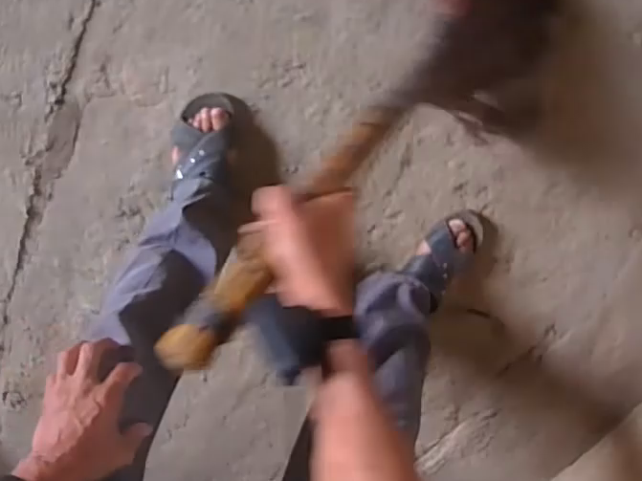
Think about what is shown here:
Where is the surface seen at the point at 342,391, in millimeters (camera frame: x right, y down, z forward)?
(17, 109, 415)

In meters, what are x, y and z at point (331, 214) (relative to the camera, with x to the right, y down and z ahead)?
(0.009, -0.022, 0.496)

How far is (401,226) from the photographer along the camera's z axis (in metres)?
1.009

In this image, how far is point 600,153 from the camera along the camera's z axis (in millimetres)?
908

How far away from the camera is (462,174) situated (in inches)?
37.26

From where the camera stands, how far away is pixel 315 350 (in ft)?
1.398

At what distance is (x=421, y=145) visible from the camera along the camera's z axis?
0.926 m

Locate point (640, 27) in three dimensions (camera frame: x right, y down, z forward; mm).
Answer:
(512, -315, 784)

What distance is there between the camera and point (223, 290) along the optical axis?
0.479 meters

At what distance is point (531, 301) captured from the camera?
3.535ft

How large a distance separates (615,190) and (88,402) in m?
0.879

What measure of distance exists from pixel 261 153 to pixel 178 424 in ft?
2.537

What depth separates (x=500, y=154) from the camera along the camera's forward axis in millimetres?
922

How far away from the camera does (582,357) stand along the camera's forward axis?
1143 millimetres
